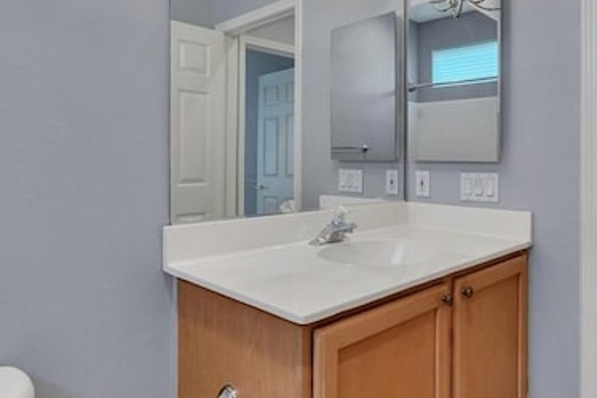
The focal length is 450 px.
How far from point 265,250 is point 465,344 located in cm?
67

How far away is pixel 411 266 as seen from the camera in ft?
4.14

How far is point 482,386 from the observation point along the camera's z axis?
1.40 m

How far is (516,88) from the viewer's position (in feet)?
5.23

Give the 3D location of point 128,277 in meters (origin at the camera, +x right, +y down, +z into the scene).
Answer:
(-0.44, 0.20, 1.27)

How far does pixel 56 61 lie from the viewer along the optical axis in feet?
3.64

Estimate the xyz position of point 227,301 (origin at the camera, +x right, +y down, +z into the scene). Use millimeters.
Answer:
(-166, 243, 1149)

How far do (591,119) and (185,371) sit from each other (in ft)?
4.85

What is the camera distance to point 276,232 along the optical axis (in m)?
1.55

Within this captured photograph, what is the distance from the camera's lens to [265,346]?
1.04 meters

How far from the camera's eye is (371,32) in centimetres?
182

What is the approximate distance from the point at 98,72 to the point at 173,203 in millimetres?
397

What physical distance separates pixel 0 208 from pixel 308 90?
984mm

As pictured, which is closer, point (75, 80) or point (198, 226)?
point (75, 80)

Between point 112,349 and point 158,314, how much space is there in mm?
135

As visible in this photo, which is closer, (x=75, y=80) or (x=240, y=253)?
(x=75, y=80)

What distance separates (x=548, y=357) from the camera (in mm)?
1593

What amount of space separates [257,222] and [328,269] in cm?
33

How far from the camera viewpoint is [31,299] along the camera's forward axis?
3.72ft

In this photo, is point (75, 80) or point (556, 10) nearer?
point (75, 80)

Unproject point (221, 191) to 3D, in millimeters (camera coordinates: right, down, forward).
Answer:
(-232, -30, 1426)
